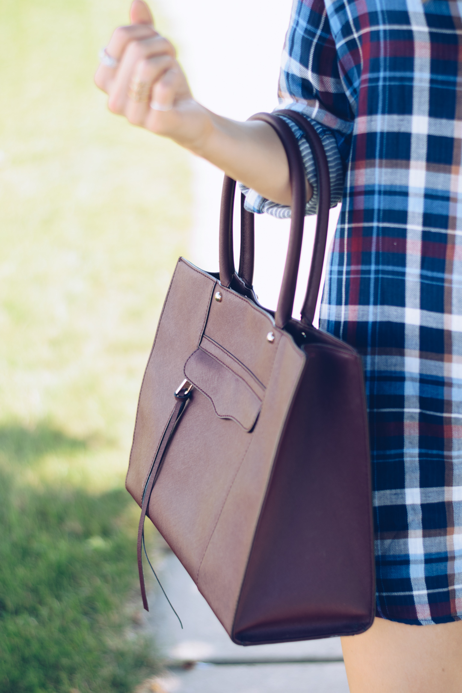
teleop here, will the bag handle at (294, 220) fit between the pads at 200 millimetres open?
Yes.
how long the bag handle at (294, 220) is? Answer in a sentence.
Along its longest axis, the bag handle at (294, 220) measures 186 millimetres.
The leather tote bag at (259, 439) — how long is it? Answer in a sentence.
Taking its longest dimension, the leather tote bag at (259, 439) measures about 444 millimetres.
How far away does the bag handle at (294, 220) sit from the point where this was shot? Answer in a sentence.
The bag handle at (294, 220) sits 870 millimetres from the camera.
